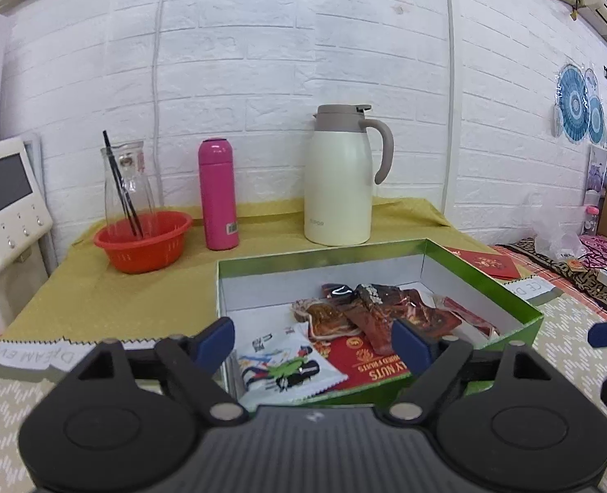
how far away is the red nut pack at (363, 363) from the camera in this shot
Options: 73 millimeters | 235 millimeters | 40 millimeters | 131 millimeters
235 millimeters

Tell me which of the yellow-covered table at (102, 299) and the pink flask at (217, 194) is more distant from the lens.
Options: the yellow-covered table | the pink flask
the pink flask

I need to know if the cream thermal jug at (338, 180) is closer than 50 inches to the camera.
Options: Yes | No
Yes

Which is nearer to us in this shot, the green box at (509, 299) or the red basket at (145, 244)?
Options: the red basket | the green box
the green box

